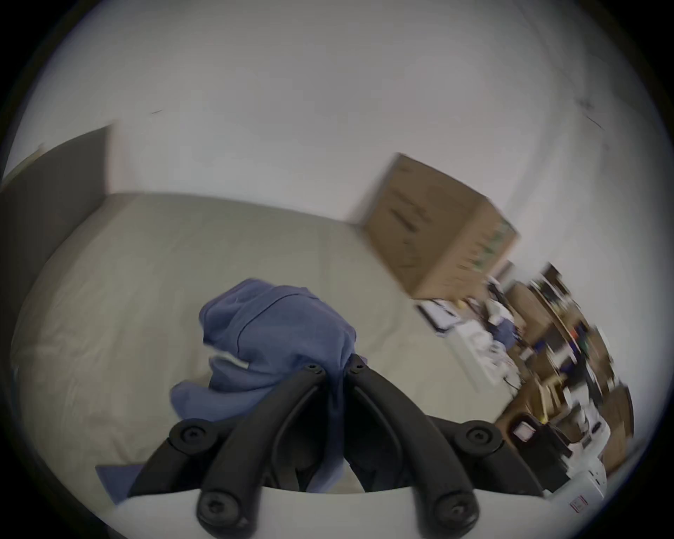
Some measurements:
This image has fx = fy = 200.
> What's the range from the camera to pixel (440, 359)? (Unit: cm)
56.9 cm
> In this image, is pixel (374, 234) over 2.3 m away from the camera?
No
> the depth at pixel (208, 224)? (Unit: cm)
65.0 cm
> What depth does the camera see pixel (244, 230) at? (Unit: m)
0.705 m
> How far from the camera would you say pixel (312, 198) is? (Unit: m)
0.997 m
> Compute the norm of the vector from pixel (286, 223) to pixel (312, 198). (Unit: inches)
9.0 in
